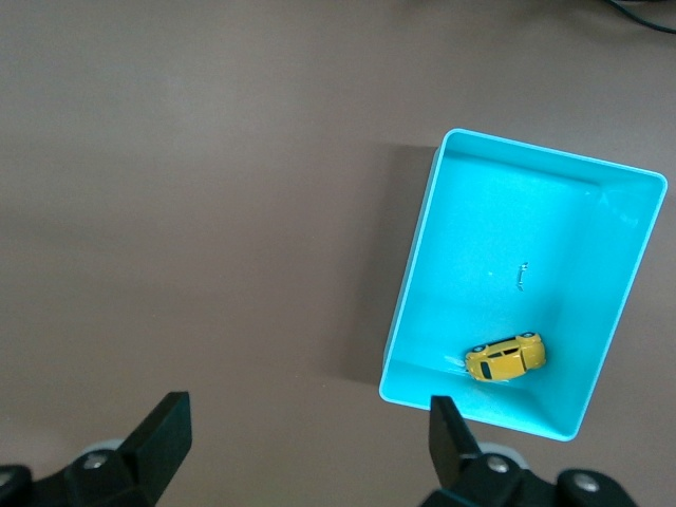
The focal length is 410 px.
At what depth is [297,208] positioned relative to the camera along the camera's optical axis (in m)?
0.56

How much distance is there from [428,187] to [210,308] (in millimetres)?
345

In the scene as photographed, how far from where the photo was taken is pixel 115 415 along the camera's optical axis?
0.62 metres

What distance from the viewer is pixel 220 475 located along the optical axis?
62.8 cm

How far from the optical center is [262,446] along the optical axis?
616mm

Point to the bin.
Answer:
(410, 297)

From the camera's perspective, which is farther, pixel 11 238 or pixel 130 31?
pixel 11 238

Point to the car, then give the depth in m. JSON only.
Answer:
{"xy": [507, 357], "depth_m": 0.538}

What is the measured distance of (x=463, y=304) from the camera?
565 mm

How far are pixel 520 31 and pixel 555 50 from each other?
5.0cm

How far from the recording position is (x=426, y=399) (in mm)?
493

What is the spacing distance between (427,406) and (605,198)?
1.136 feet

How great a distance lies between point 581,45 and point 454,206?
0.813 feet

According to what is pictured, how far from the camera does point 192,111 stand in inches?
21.32

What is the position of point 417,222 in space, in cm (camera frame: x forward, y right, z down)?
(54.6, 10.3, -4.4)

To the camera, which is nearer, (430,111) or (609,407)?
(430,111)

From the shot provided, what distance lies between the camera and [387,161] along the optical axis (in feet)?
1.76

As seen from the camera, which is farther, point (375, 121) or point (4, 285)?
point (4, 285)

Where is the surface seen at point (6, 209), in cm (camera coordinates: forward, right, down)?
(57.7, -47.6, -6.5)
